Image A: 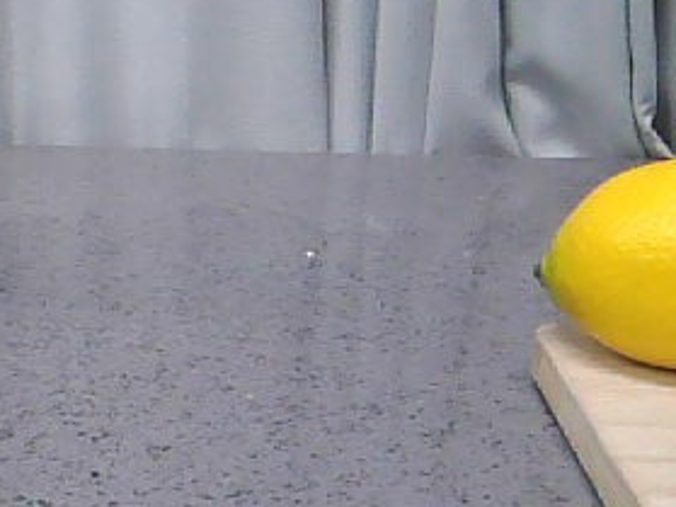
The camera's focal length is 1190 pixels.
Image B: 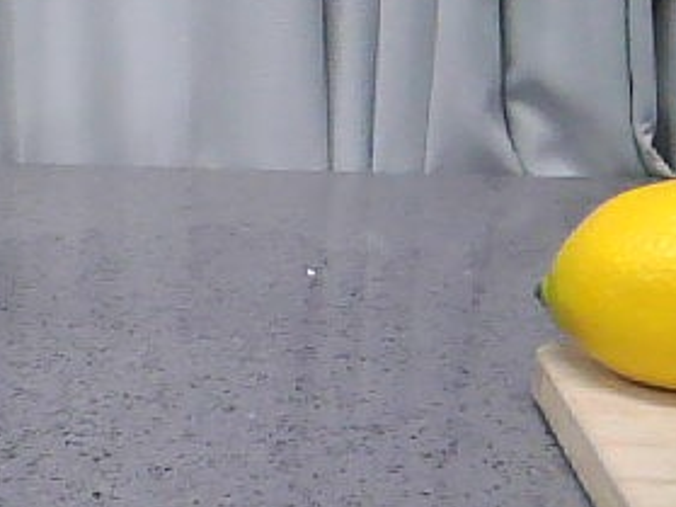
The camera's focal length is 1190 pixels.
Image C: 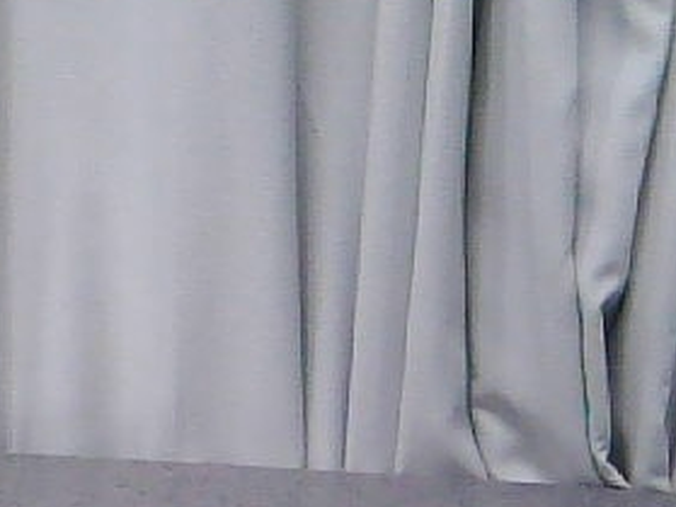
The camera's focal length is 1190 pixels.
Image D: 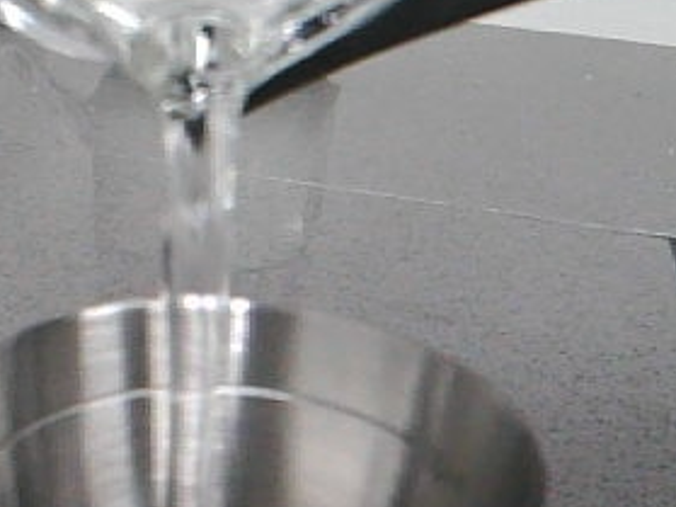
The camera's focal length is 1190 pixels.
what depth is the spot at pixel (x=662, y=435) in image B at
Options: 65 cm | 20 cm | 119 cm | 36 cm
36 cm

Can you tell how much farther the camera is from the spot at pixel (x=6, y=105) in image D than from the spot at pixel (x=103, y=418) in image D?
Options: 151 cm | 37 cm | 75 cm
75 cm

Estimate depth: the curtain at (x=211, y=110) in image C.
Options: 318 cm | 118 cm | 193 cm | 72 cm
72 cm

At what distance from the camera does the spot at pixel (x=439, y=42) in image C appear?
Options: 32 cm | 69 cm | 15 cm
69 cm

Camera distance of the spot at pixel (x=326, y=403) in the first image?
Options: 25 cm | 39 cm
39 cm

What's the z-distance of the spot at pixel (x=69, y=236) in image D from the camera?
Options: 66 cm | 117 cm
66 cm

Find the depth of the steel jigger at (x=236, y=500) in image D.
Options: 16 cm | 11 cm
11 cm

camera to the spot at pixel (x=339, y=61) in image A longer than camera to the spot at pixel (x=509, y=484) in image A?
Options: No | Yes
Yes

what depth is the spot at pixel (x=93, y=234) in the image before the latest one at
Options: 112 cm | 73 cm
73 cm

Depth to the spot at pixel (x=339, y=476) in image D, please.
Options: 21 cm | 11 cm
11 cm

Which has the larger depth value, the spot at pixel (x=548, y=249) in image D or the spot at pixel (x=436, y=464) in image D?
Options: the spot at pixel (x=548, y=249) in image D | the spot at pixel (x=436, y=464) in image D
the spot at pixel (x=548, y=249) in image D

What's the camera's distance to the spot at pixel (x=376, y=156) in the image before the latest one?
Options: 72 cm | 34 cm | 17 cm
72 cm

